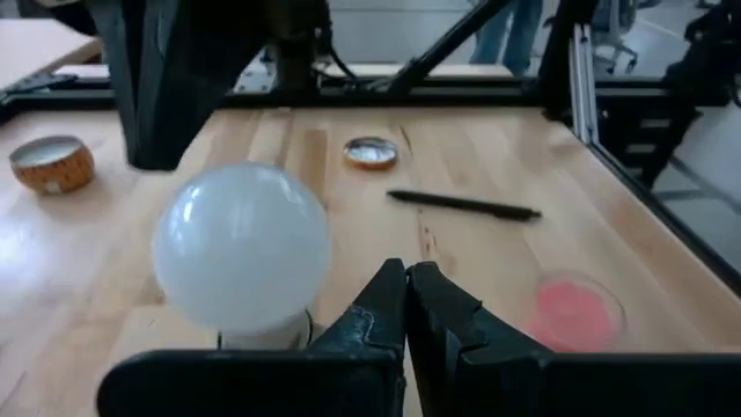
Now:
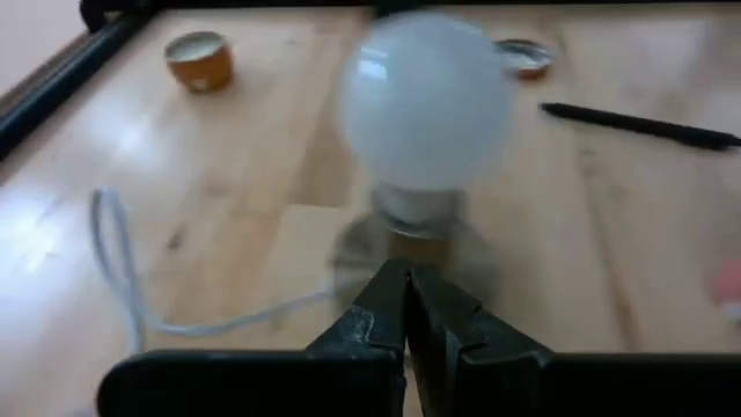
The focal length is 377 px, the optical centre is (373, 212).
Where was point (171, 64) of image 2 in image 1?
[18, 168]
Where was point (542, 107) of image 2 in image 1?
[389, 193]
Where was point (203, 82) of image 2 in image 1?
[54, 186]
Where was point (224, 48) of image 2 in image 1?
[79, 152]
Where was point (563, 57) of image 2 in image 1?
[408, 150]
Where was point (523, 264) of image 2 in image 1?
hidden
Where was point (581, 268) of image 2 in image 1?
hidden
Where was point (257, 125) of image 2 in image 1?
[113, 226]
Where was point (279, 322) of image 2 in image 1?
out of view
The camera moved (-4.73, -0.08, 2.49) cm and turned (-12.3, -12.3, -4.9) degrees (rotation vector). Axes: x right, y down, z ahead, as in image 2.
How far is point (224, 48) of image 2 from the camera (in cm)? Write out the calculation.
In image 1: (79, 152)
Lens distortion: small
Without the rotation = (79, 152) rotated by (12.3, 12.3, 4.9) degrees = (188, 58)
Disparity in x = 188 - 224 = -36 px
Pixels from centre = 188 - 373 = -185 px
Depth = (focal length * move right - pixels from centre * move ahead) / disparity = (377 * (-4.73) - (-185) * 2.49) / (-36) = (-1783.21 - (-460.65)) / (-36) = -1322.56 / (-36) = 36.7 cm
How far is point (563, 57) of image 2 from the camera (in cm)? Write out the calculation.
In image 1: (408, 150)
Lens distortion: small
Without the rotation = (408, 150) rotated by (12.3, 12.3, 4.9) degrees = (507, 64)
Disparity in x = 507 - 563 = -56 px
Pixels from centre = 507 - 373 = 134 px
Depth = (focal length * move right - pixels from centre * move ahead) / disparity = (377 * (-4.73) - 134 * 2.49) / (-56) = (-1783.21 - 333.66) / (-56) = -2116.87 / (-56) = 37.8 cm
